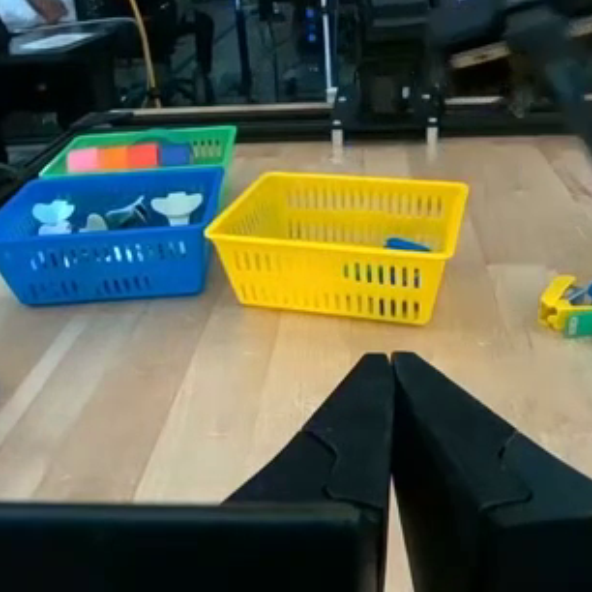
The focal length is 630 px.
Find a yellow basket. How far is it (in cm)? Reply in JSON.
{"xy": [310, 207], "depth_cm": 48.0}
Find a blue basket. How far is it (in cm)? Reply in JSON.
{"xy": [130, 264], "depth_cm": 40.9}
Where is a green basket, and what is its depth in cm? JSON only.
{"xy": [207, 140], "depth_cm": 58.7}
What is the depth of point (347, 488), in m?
0.061
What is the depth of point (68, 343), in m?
0.387
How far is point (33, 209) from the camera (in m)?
0.468
